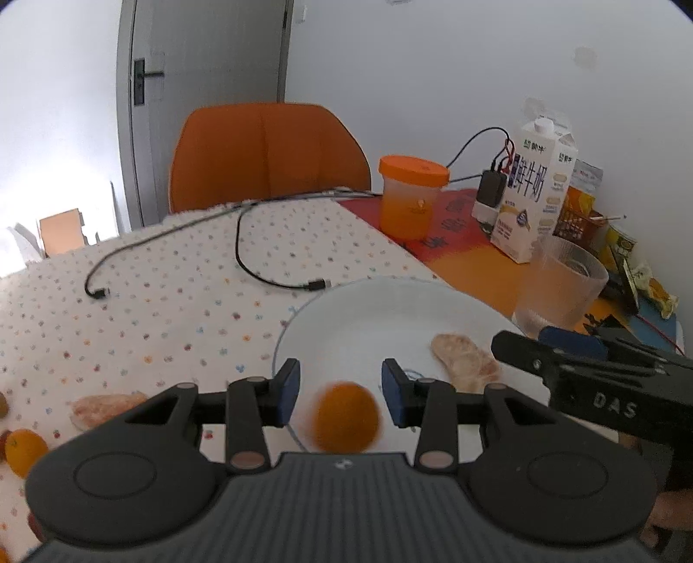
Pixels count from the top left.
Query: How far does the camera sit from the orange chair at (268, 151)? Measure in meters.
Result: The orange chair at (268, 151) sits about 0.703m away.
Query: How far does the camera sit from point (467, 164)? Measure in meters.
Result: Point (467, 164) sits about 0.839m away.
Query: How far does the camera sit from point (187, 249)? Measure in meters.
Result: Point (187, 249) sits about 0.381m away.
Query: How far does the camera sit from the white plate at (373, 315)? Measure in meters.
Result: The white plate at (373, 315) sits about 0.280m away.
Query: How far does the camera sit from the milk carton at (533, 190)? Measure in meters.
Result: The milk carton at (533, 190) sits about 0.394m away.
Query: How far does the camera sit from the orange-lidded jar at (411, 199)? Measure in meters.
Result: The orange-lidded jar at (411, 199) sits about 0.430m away.
